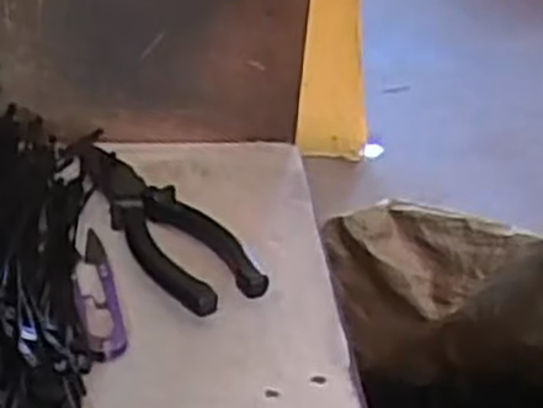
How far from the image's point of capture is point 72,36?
22.81 inches

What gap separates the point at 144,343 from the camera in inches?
17.92

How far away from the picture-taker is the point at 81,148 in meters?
0.580

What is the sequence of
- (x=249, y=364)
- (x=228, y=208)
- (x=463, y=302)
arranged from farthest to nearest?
(x=463, y=302)
(x=228, y=208)
(x=249, y=364)

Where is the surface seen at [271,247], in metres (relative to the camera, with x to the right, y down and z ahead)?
(0.000, 0.023, 0.523)

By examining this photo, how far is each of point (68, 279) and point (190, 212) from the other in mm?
79

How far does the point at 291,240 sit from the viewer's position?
53.6 cm

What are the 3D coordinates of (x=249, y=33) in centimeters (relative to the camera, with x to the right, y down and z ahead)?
(-1.4, -10.3, 59.4)

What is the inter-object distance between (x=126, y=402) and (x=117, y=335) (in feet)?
0.122

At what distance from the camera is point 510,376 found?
908 mm

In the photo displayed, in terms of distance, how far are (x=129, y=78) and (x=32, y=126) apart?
6.8cm

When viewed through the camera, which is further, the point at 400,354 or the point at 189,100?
the point at 400,354

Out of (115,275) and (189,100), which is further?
(189,100)

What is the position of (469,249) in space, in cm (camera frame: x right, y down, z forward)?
(16.8, 3.9, 84.8)

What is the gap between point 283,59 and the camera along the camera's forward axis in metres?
0.606

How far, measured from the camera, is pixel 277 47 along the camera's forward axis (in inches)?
23.61

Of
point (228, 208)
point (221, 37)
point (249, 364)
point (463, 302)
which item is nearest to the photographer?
point (249, 364)

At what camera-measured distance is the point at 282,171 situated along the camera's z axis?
59.2 centimetres

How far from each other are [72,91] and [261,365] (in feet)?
0.784

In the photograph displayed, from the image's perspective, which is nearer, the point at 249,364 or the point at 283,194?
the point at 249,364

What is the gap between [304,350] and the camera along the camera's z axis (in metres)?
0.458

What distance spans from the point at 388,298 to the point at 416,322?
0.036 metres

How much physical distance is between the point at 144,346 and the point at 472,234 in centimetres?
45.2
